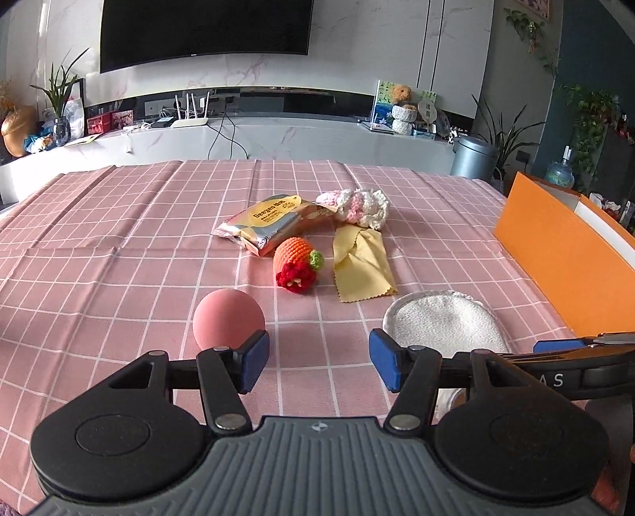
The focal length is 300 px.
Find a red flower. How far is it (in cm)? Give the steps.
Position in the image: (299, 266)
Edges: (286, 290), (305, 239)
Size in the image = sqrt((305 - 286)^2 + (290 - 239)^2) = 54 px
Real size: about 5.0 cm
Distance = focal length * real size / size in the image = 300 * 5.0 / 54 = 27.8 cm
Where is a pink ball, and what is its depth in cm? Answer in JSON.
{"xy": [228, 317], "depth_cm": 19.1}
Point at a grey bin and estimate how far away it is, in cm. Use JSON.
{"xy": [473, 156], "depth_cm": 135.7}
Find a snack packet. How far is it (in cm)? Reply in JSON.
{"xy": [274, 222], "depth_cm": 32.0}
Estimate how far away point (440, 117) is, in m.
1.59
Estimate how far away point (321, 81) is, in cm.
144.4
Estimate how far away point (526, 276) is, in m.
0.34
